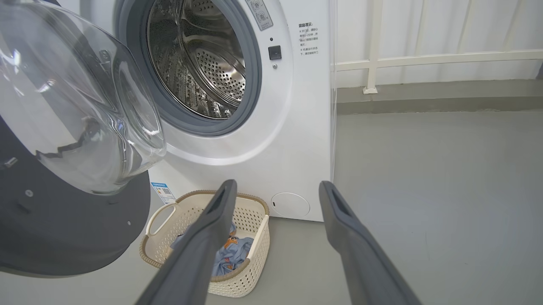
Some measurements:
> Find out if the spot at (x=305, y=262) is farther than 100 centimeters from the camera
no
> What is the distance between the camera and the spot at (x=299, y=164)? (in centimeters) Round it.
47 centimeters
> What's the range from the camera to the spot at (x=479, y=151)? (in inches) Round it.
28 inches
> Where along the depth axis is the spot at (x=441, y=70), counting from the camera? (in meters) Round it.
1.08 meters
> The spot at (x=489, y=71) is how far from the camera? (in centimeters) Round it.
102 centimeters
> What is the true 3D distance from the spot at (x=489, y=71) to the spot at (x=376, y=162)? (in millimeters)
887 millimeters
